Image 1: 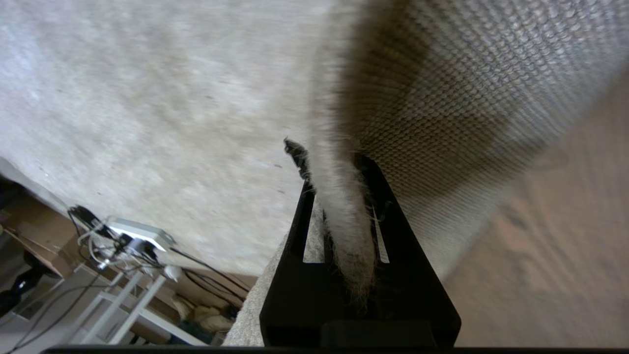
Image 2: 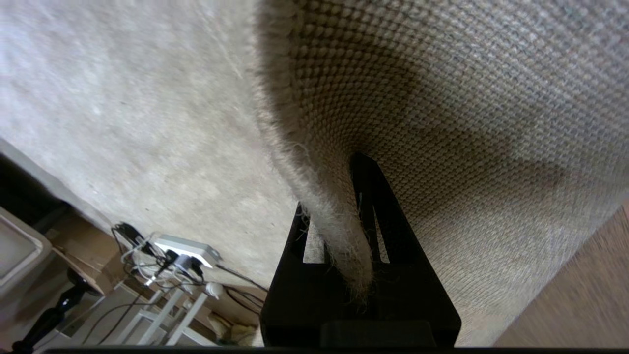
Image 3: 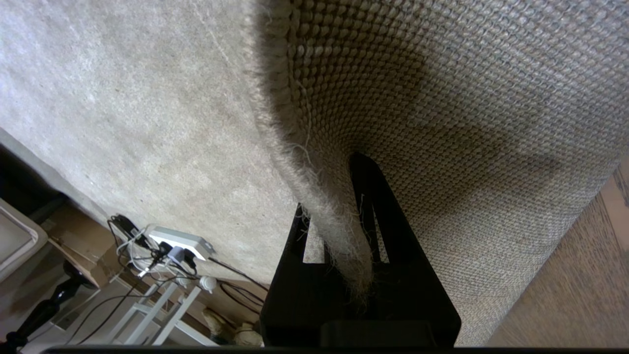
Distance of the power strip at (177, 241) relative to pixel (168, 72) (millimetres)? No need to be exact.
519 millimeters
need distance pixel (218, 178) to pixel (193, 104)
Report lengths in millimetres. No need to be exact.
142 millimeters
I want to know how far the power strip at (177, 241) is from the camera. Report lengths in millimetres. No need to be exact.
777 millimeters
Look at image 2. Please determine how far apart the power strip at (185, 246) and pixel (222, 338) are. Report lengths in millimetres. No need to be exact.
877 millimeters
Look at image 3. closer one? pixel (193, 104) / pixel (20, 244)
pixel (193, 104)
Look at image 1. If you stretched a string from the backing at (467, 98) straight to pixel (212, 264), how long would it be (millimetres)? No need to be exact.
761 millimeters
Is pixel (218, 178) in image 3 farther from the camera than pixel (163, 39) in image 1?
yes
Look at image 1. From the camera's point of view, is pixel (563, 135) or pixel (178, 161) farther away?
pixel (178, 161)
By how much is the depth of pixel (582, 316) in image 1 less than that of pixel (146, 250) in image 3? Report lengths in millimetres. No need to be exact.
674 millimeters
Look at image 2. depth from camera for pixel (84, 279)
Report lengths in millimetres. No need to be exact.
1348 millimeters
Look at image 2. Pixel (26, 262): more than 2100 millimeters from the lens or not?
no
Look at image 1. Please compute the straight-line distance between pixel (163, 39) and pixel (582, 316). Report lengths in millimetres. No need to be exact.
514 millimeters
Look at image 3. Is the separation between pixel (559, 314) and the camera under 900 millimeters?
yes
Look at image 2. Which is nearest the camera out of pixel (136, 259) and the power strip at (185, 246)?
the power strip at (185, 246)
